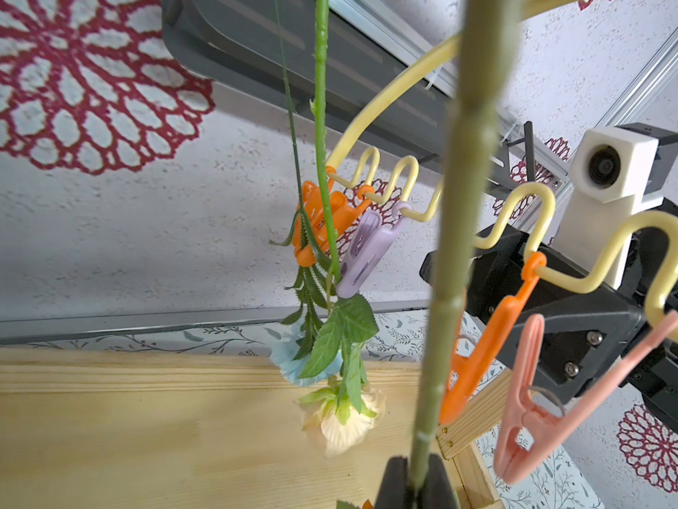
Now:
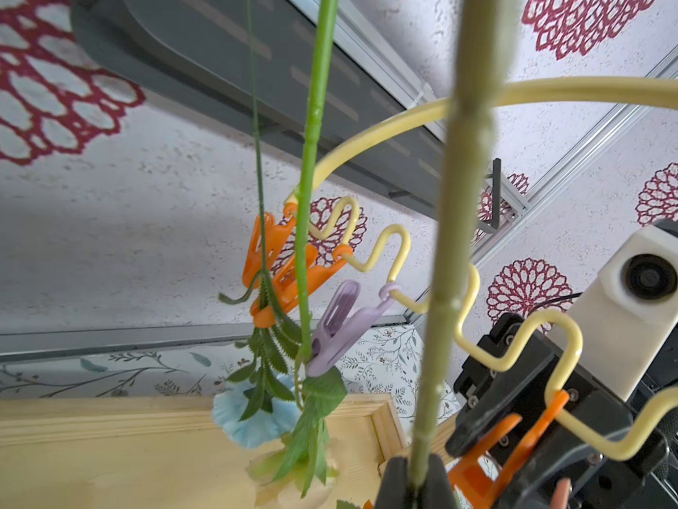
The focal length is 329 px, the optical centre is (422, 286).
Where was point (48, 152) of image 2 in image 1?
[152, 159]
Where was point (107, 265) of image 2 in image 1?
[198, 253]
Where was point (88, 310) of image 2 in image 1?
[187, 293]
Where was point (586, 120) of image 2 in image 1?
[626, 71]
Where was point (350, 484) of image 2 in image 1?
[408, 443]
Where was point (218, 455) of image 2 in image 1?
[293, 410]
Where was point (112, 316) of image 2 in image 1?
[204, 298]
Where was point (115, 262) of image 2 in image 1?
[203, 249]
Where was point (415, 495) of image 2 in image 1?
on the gripper
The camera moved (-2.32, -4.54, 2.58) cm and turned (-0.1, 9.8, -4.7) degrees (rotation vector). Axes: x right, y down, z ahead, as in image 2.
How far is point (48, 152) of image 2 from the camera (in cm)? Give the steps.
Same point in image 1: (152, 159)
Lens distortion: small, but non-square pixels can throw off triangulation
Depth ≈ 24.0 cm
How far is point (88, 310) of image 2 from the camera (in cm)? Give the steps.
Same point in image 1: (187, 293)
Lens distortion: small
Corrected for the turn = (187, 293) rotated by (0.1, -9.8, 4.7) degrees = (89, 269)
Shift in y = 269 - 310 = -41 px
Pixels from centre = 269 - 286 = -17 px
Depth = (focal length · move down - pixels from centre · move ahead) / shift = (329 · (-4.54) - (-17) · 2.58) / (-41) = (-1493.66 - (-43.86)) / (-41) = -1449.8 / (-41) = 35.4 cm
